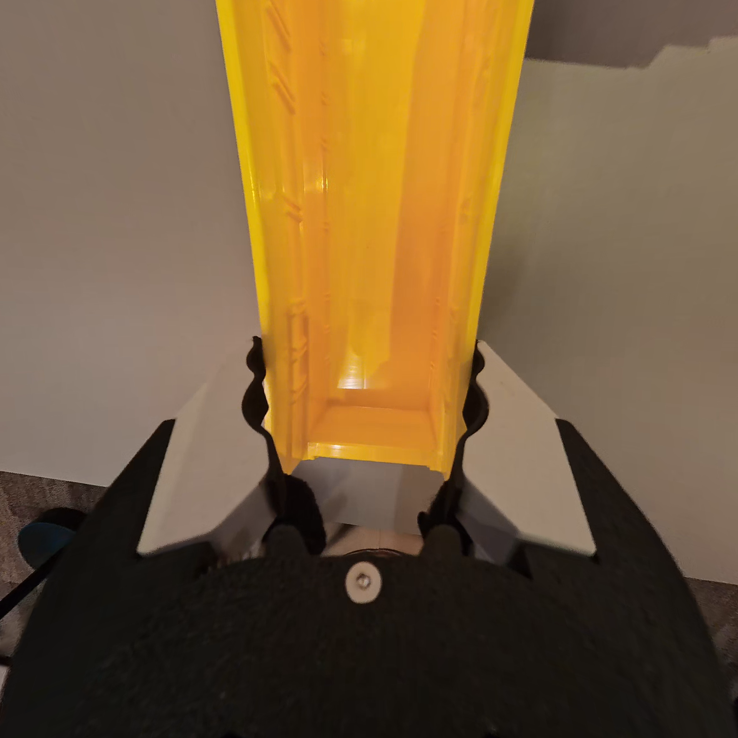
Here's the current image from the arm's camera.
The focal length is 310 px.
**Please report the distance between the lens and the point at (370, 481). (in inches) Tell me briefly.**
Seen from the camera, the point at (370, 481) lies at a depth of 14.8 inches.

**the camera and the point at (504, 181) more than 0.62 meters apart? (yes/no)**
no

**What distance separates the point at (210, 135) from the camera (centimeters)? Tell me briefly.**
The point at (210, 135) is at a depth of 26.8 centimeters.

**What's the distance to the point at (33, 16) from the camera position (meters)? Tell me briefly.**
The point at (33, 16) appears at a camera distance of 0.249 meters.

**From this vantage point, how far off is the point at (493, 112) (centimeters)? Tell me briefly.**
The camera is separated from the point at (493, 112) by 10.6 centimeters.

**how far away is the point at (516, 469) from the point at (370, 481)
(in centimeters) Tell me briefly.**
The 3D distance between the point at (370, 481) and the point at (516, 469) comes to 32.6 centimeters.

